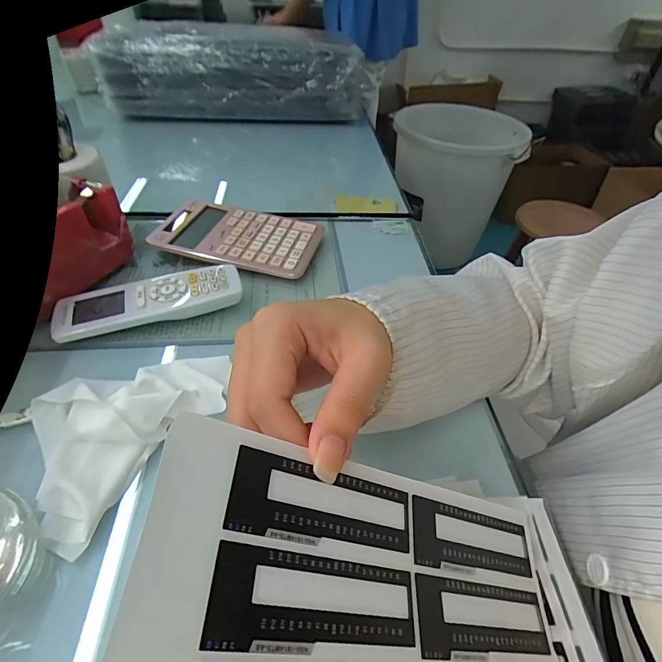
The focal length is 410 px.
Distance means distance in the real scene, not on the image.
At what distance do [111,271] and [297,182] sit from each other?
554mm

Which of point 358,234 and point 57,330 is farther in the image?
point 358,234

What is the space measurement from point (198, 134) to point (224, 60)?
0.144 metres

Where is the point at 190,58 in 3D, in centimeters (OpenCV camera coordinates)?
(-25.5, -49.3, 73.6)

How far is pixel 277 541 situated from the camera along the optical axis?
5.79 inches

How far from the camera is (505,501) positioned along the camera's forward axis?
0.255 metres

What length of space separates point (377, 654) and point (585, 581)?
0.587 feet

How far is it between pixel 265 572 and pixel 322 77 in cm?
81.8

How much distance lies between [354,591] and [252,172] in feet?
2.851

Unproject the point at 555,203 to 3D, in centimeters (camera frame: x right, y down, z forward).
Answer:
(69.1, -39.4, 125.1)

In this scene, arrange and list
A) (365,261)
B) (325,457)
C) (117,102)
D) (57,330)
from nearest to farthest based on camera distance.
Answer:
1. (325,457)
2. (57,330)
3. (365,261)
4. (117,102)

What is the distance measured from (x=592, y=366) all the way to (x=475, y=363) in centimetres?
7.3

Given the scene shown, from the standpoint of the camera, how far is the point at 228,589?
0.131m

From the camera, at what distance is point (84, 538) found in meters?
0.238

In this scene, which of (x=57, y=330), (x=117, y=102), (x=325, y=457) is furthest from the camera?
(x=117, y=102)

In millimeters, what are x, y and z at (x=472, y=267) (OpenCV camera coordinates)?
(140, -63, 401)

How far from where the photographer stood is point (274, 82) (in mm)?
772

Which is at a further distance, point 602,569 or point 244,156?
point 244,156

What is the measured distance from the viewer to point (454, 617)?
0.581ft

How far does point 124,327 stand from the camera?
1.165ft

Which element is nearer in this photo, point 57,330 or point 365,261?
point 57,330

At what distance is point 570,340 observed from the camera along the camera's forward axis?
0.284 meters

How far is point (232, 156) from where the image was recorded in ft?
2.774
